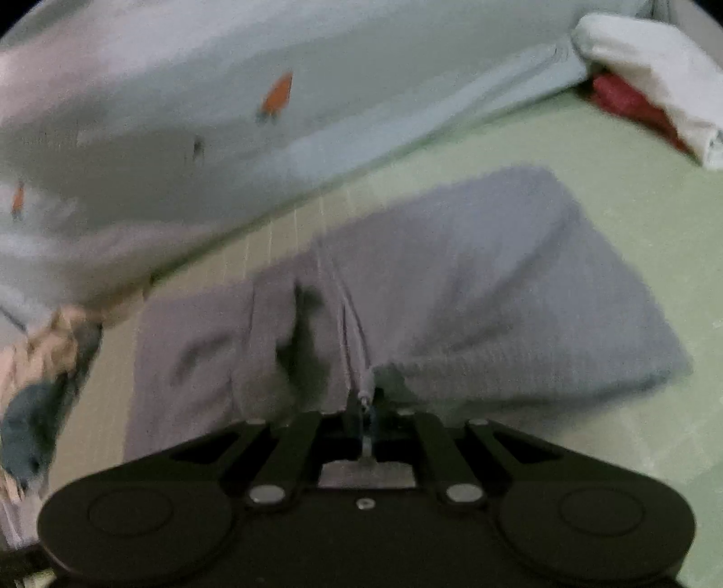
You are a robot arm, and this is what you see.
[request] From this vantage point, how far off is the point at column 504, row 250, in inches? Roughly is fine. Just the number.
[reply] 10
[request] Work out how far the point at column 598, row 339 is from the camera's viewpoint. Answer in inches. Roughly is fine. Just the number.
[reply] 7
[request] Depth reading at the point at column 221, row 381, in inches? Roughly is fine. Just the number.
[reply] 9
[request] Distance of the point at column 267, row 216 from camera < 10 inches? Reply YES or NO.
[reply] NO
[request] What's the camera depth reading for the point at column 649, row 218, in inches? Roughly is fine. Just the number.
[reply] 9
